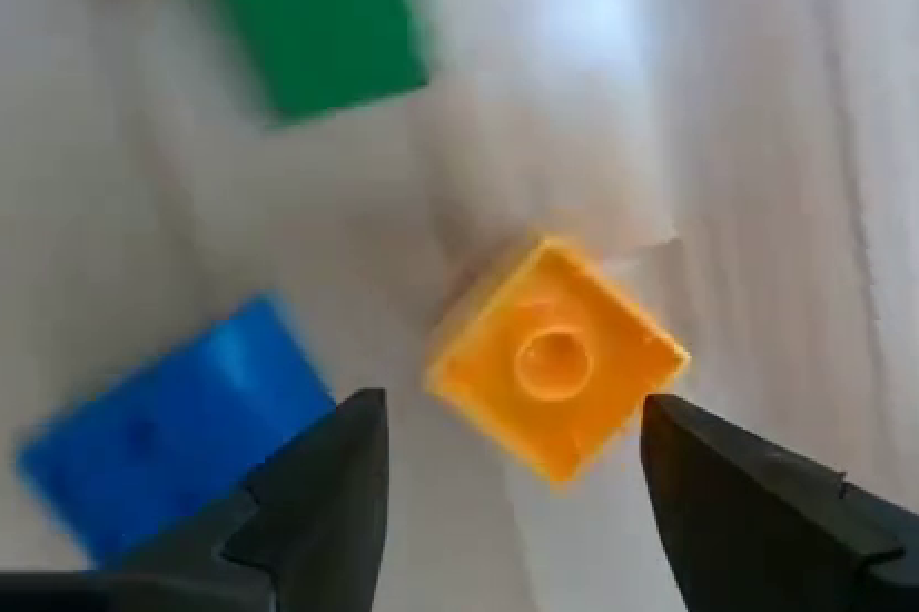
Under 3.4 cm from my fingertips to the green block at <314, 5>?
nope

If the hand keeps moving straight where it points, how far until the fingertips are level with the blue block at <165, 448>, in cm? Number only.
0.9

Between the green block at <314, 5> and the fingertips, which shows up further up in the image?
the green block at <314, 5>

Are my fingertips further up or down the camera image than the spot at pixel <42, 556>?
up

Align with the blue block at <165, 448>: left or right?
left

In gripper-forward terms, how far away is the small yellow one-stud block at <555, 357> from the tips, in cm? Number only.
1.4

